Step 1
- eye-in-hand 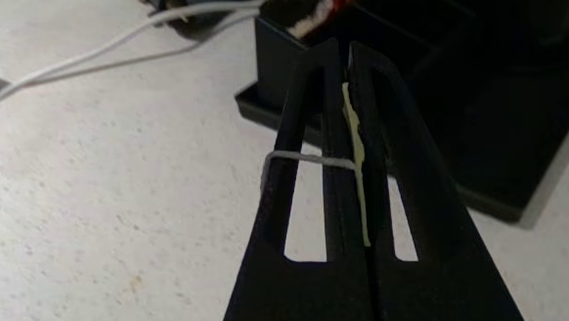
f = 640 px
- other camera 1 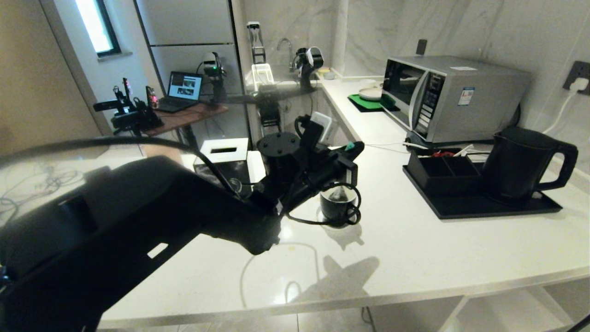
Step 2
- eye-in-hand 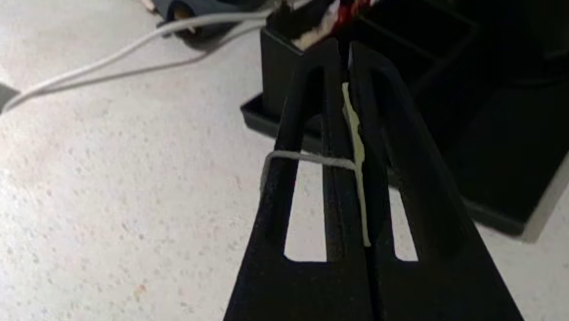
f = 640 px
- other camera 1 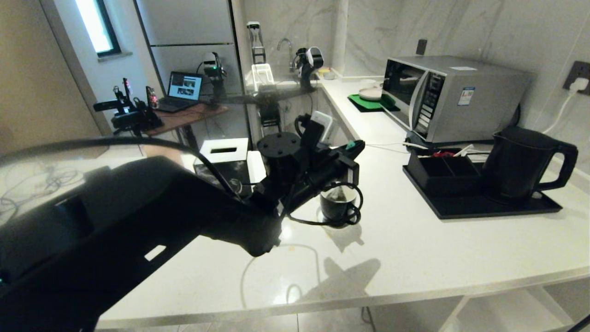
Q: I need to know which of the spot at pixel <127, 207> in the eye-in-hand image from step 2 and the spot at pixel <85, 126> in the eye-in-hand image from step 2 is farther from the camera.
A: The spot at pixel <85, 126> in the eye-in-hand image from step 2.
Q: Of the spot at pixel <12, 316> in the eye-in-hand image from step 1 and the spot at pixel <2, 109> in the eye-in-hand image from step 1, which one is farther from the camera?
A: The spot at pixel <2, 109> in the eye-in-hand image from step 1.
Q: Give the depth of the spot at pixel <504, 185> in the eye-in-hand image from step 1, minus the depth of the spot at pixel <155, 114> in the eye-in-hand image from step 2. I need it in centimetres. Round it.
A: -11 cm.
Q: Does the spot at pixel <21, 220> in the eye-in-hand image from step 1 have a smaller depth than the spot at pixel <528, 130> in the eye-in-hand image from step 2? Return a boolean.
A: True
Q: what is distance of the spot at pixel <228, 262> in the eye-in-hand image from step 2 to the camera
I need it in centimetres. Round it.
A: 41 cm.
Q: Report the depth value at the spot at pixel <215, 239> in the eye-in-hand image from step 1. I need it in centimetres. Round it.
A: 42 cm.
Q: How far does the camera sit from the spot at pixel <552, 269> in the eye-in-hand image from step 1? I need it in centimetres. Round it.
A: 39 cm.
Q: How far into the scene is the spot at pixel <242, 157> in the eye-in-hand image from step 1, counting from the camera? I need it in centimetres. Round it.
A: 48 cm.
